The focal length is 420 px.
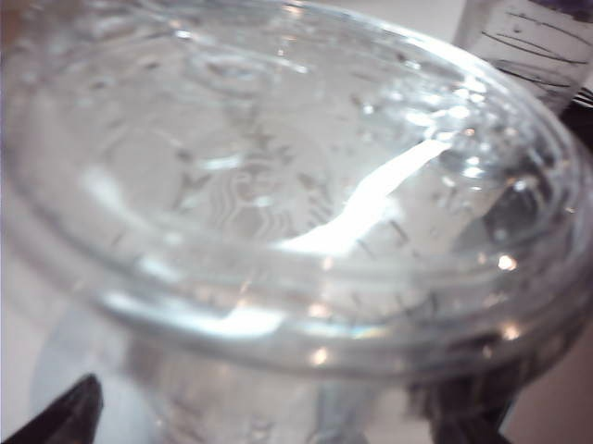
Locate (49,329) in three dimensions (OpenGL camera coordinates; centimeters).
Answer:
(-8.7, -3.7, -14.5)

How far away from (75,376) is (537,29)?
24.3 cm

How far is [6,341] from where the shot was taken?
0.138 m

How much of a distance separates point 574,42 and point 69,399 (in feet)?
0.815

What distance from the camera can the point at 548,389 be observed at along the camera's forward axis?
0.443 ft

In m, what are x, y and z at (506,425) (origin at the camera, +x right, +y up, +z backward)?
(0.059, -0.059, -0.123)

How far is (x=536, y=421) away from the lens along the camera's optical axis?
126 millimetres

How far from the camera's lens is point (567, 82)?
0.222 metres

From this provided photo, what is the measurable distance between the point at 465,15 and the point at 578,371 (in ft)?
0.617

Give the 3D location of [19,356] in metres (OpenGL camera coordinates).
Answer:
(-0.092, -0.043, -0.136)

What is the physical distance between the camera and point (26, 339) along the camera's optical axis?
5.52 inches

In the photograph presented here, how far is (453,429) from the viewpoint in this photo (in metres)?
0.084

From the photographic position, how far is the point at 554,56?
209mm

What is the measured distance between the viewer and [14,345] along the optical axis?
13.8cm

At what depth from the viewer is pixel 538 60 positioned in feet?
0.692
